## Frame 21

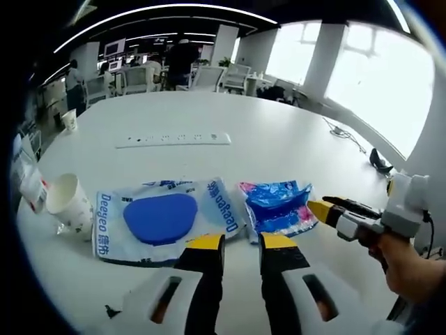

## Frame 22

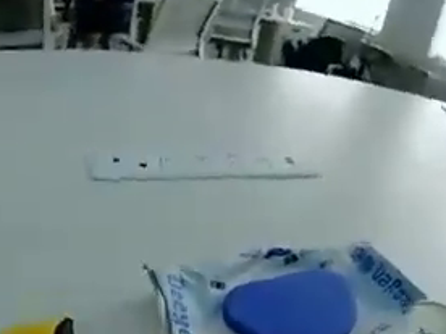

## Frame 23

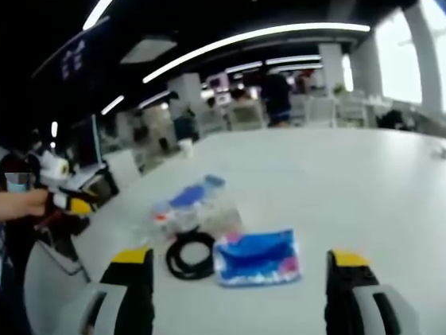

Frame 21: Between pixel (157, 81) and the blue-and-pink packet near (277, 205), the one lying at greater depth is pixel (157, 81).
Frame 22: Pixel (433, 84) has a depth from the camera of 2.008 m.
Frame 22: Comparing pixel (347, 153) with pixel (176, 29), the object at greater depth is pixel (176, 29).
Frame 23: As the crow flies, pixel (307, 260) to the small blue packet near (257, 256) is 0.084 m.
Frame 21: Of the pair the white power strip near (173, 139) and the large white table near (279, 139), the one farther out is the large white table.
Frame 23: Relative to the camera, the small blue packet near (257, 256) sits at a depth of 0.236 m.
